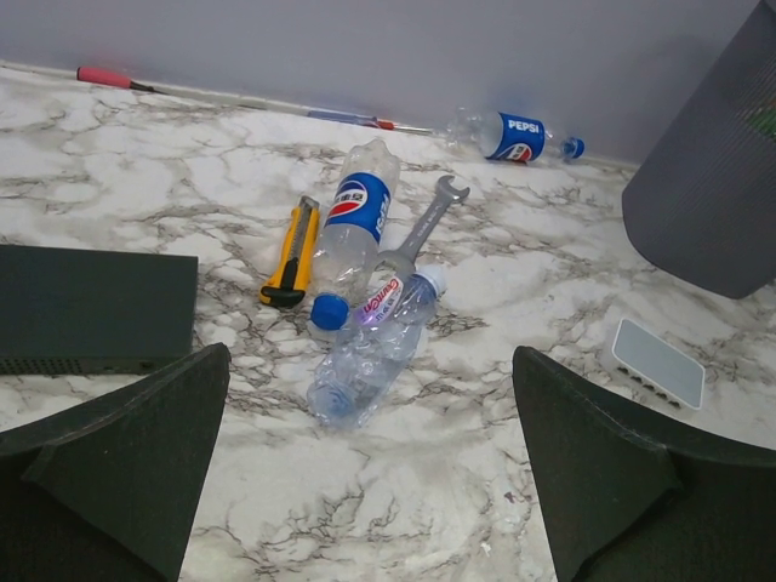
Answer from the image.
Question: is the bottle at 348,241 on the gripper's right side
True or false?
Answer: False

Question: Robot self-check: advance 10 centimeters in gripper direction; still short of the bottle at 348,241? True or false?
Answer: True

Question: tool tip to the white cap, distance please
[centimeters] Answer in a sentence.
Answer: I estimate 30.5 centimeters.

